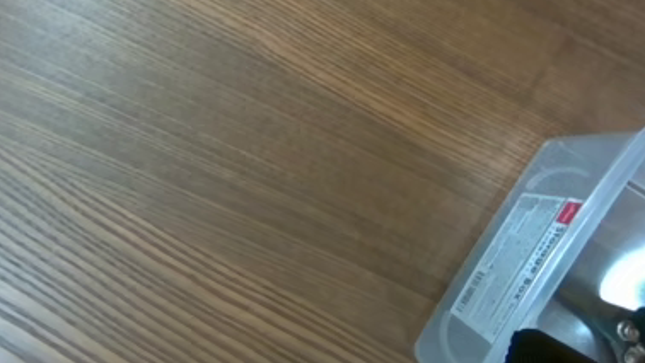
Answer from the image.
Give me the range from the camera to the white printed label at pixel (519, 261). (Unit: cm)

29.4 cm

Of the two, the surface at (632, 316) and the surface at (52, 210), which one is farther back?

the surface at (632, 316)

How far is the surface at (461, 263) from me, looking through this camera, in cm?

36.1 cm

